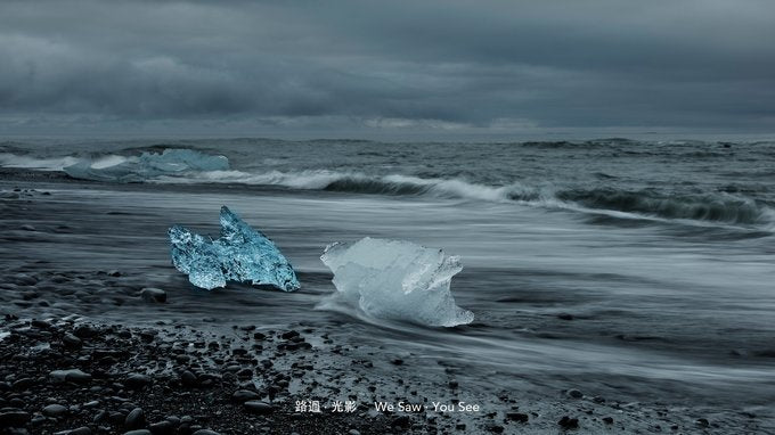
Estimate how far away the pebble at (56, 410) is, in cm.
318.6
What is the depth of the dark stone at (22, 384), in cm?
348.2
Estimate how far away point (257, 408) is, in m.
3.350
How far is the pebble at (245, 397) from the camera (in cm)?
345.5
